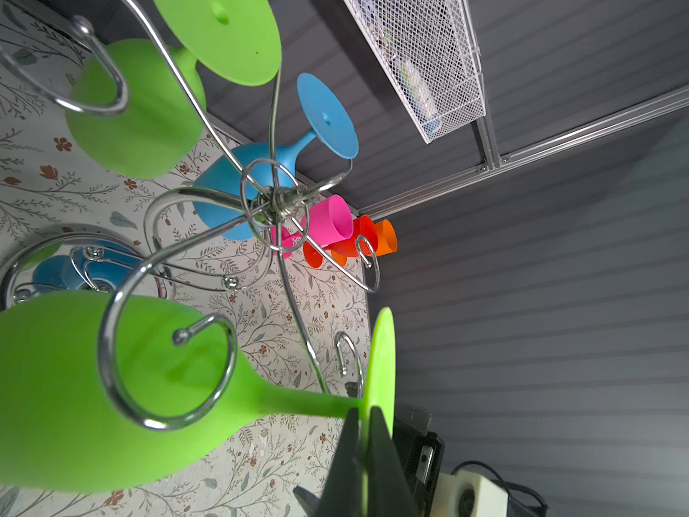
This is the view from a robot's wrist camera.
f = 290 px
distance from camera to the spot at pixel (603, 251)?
Around 25.8 inches.
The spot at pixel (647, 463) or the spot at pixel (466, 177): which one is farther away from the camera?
It would be the spot at pixel (466, 177).
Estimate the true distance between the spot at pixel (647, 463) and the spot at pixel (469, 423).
13.8 inches
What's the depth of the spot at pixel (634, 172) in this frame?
Maybe 25.5 inches.
